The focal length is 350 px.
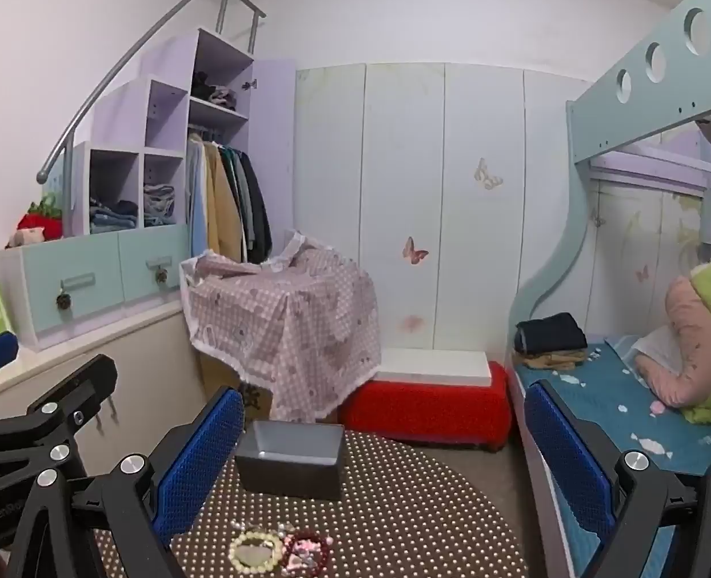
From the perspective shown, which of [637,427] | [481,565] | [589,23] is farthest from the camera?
[589,23]

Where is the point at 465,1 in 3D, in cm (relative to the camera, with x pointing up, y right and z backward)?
(155.5, 55.6, -136.1)

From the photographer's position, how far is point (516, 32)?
4.391 feet

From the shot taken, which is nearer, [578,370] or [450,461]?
[578,370]

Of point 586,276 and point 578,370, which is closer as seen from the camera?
point 578,370

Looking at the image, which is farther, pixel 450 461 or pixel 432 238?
pixel 432 238

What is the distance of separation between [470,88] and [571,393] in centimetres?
146.9

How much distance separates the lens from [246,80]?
163.6 cm

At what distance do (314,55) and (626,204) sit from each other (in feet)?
6.010

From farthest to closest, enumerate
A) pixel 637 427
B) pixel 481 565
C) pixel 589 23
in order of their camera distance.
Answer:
pixel 589 23 > pixel 637 427 > pixel 481 565

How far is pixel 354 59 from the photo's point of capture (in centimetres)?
158.6

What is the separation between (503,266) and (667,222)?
100.0 cm

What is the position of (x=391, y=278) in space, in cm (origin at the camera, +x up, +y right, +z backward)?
(5.5, 18.2, -177.4)

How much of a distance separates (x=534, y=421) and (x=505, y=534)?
14.22 inches

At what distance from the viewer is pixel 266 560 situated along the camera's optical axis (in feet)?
0.996

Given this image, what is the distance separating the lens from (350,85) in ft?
5.309

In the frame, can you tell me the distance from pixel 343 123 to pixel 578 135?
1162 mm

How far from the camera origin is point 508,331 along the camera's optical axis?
5.502 feet

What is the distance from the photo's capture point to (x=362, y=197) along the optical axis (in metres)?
1.727

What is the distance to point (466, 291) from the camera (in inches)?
66.71

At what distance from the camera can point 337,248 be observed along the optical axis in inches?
71.19

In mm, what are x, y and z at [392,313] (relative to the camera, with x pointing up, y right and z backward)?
(-123, 189, -1809)

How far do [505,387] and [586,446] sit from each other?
1600 millimetres
